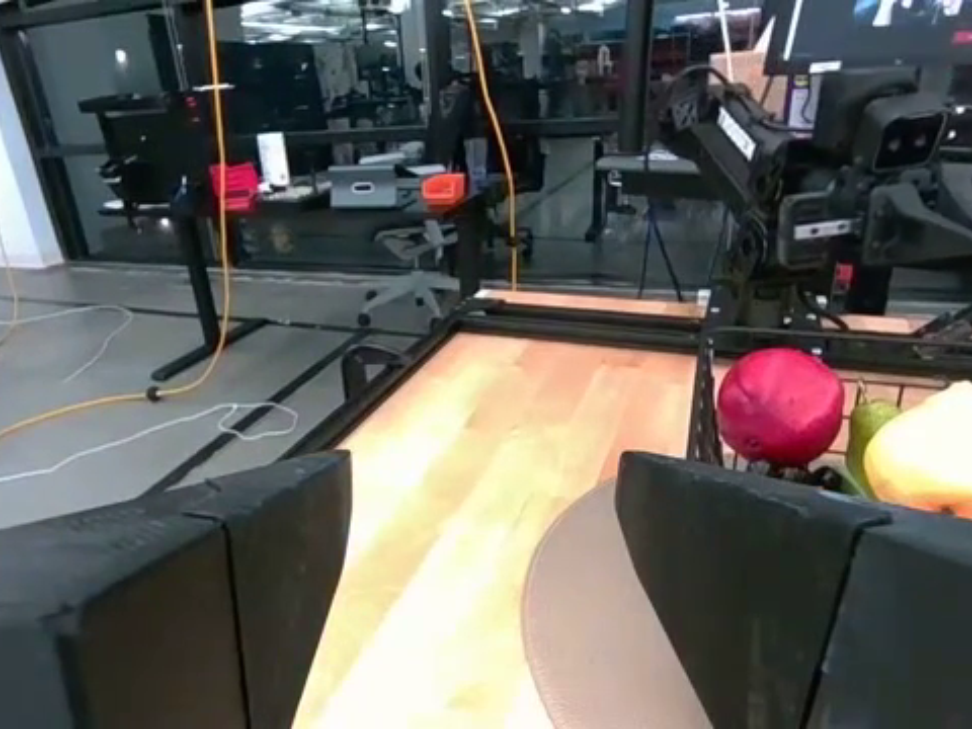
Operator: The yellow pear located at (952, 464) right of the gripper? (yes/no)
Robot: Yes.
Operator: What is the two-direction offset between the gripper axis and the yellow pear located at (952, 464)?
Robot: Right by 27.0 cm / down by 11.0 cm.
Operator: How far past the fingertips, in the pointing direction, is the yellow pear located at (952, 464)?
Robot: About 21.5 cm.
